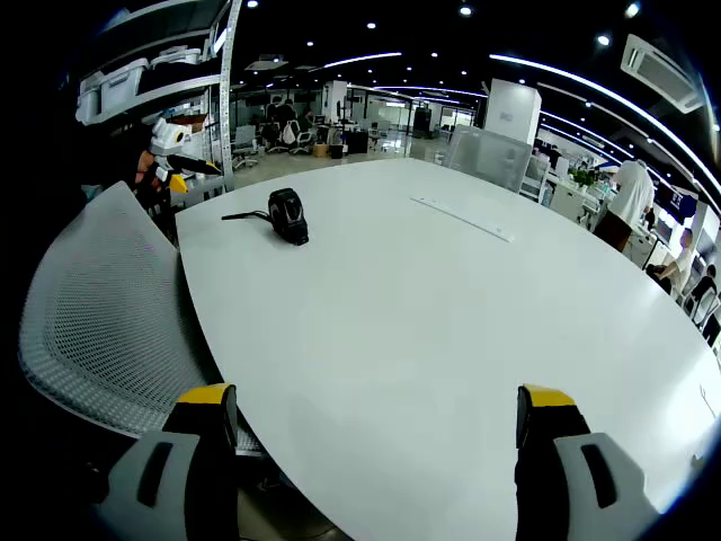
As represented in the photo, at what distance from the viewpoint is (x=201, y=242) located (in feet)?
1.33

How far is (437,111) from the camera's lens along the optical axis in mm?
5208

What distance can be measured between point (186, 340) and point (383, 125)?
6.50m

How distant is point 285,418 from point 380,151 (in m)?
5.43

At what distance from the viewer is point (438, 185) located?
81.1 centimetres

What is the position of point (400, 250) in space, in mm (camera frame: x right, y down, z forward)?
(56, -46, 422)

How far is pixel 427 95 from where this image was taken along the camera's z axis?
5236 millimetres

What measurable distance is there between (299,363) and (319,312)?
0.250 ft

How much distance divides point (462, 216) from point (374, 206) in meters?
0.23

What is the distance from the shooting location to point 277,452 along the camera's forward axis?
0.512 feet

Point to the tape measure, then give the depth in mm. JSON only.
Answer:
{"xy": [287, 213], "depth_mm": 385}

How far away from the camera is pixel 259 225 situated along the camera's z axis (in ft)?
1.53

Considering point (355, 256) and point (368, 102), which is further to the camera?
point (368, 102)

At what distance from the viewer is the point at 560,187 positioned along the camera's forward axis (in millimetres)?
2173

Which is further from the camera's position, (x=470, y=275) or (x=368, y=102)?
(x=368, y=102)

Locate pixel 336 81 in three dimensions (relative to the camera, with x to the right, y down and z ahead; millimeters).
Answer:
(-850, -5078, 4661)

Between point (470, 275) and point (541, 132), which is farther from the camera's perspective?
point (541, 132)

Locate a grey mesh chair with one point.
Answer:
(101, 327)

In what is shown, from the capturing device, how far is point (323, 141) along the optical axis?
4.58 meters
